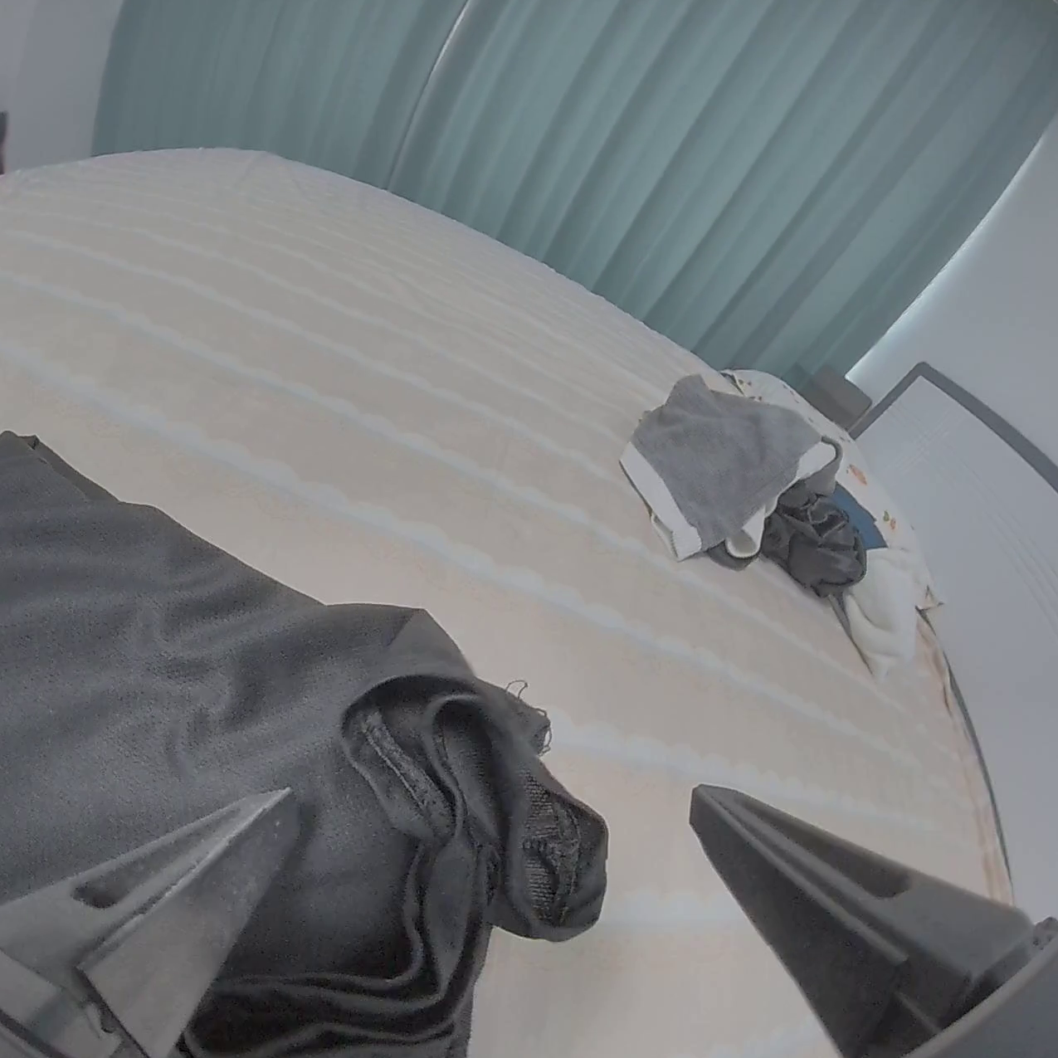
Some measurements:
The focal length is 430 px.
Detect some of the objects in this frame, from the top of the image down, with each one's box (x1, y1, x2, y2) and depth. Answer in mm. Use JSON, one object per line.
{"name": "gray cloth", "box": [631, 376, 821, 549], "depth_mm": 338}
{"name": "dark crumpled clothing", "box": [759, 483, 866, 597], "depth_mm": 381}

